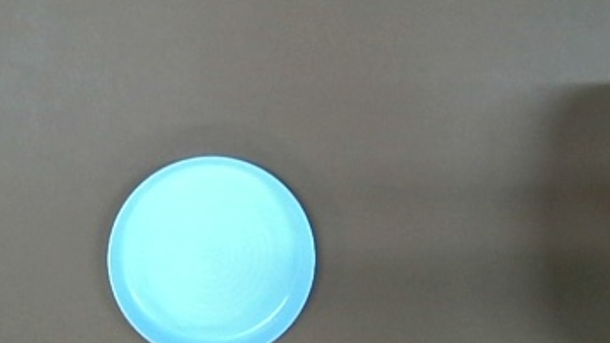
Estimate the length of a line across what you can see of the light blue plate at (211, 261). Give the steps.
True size ≈ 18.4 cm
Edge pixels: (109, 259), (314, 259)
Apparent size = 314 - 109 = 205 px
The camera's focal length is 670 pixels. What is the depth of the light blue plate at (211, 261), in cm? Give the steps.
Depth = focal length * true size / apparent size = 670 * 18.4 / 205 = 60.1 cm
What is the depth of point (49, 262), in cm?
61.2
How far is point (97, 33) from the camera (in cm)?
60.3
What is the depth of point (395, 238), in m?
0.62
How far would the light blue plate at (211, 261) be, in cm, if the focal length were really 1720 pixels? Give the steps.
Depth = focal length * true size / apparent size = 1720 * 18.4 / 205 = 154.4 cm
